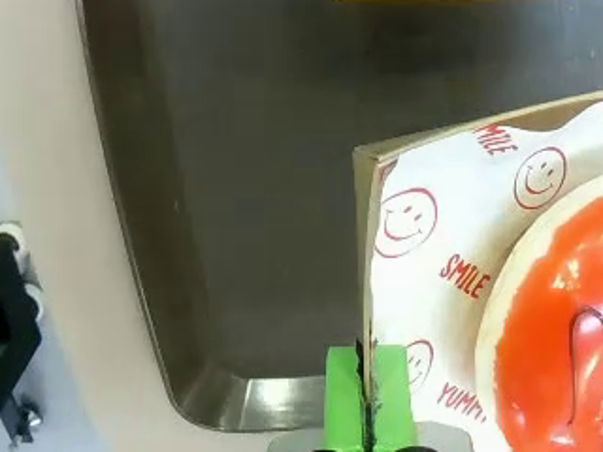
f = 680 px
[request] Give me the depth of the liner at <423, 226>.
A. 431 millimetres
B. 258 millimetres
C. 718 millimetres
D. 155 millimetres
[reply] D
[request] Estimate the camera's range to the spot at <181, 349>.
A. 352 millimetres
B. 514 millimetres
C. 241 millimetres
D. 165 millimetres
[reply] A
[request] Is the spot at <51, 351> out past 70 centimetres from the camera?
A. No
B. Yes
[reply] B
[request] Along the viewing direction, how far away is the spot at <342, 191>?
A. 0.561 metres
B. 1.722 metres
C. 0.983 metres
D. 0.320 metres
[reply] D
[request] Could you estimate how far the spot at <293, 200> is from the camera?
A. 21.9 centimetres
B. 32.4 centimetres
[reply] B
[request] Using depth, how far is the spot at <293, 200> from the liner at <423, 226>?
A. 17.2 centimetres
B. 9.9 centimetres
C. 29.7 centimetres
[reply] A
